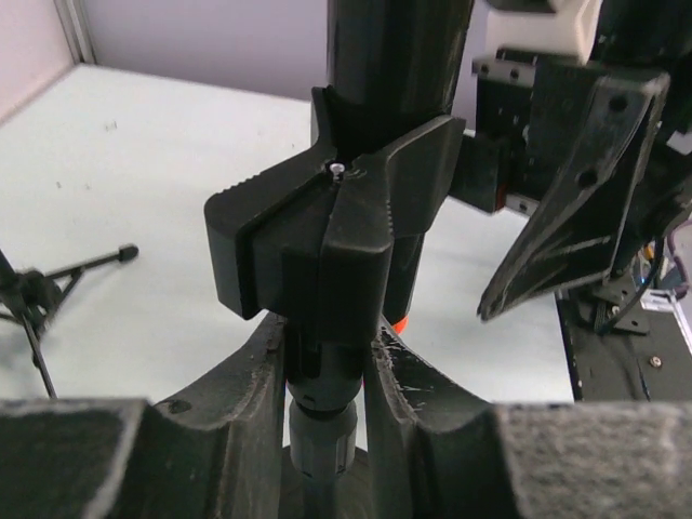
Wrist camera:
The distance between the lens and pixel (274, 198) is 103 millimetres.
Measured in 3D, the distance from pixel (381, 327) to pixel (566, 71) is 181 millimetres.
In the comparison between pixel (385, 437) and pixel (566, 71), the closer to the camera is pixel (385, 437).
In the real scene, pixel (551, 150) and pixel (385, 437) are separated by 219 millimetres, point to point.
